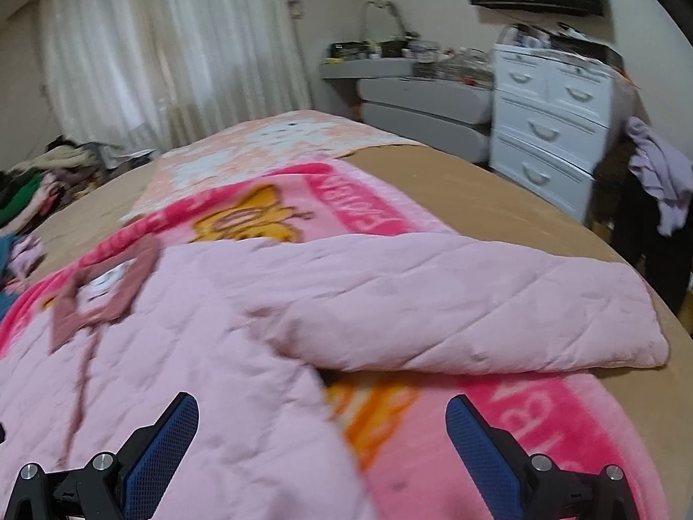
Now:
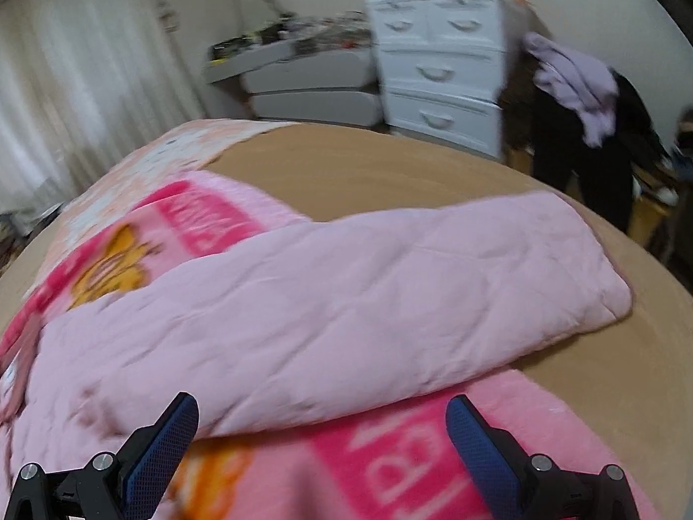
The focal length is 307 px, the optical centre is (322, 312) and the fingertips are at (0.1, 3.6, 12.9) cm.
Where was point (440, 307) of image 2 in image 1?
[559, 317]
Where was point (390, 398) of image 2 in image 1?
[526, 367]
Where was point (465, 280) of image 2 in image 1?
[573, 306]
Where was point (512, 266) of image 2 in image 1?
[600, 308]
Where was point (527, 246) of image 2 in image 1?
[610, 298]
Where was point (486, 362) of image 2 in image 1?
[580, 361]
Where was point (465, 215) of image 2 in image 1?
[573, 265]
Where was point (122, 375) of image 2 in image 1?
[318, 304]
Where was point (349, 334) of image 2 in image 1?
[507, 319]
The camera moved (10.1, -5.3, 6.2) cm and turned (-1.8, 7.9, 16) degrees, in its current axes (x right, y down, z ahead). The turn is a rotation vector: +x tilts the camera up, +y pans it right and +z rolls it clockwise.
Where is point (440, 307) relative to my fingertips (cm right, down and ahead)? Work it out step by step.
In image 1: (559, 317)
Lens distortion: too large to triangulate
Estimated depth ≈ 17.9 cm
Right of the camera ≈ 7.3 cm
Down from the camera ≈ -0.3 cm
From the fingertips = (right, down, depth) - fingertips = (7.3, -0.3, 17.9) - (0.1, 3.6, 12.9) = (7.2, -3.9, 5.0) cm
If I closed now, would that point be between the fingertips? no
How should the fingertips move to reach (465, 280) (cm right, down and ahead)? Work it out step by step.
In image 1: (573, 306)
Lens distortion: too large to triangulate
Estimated depth ≈ 18.6 cm
Right of the camera ≈ 9.4 cm
Down from the camera ≈ -2.1 cm
From the fingertips = (right, down, depth) - fingertips = (9.4, -2.1, 18.6) - (0.1, 3.6, 12.9) = (9.3, -5.7, 5.7) cm
If I closed now, would that point be between the fingertips? no
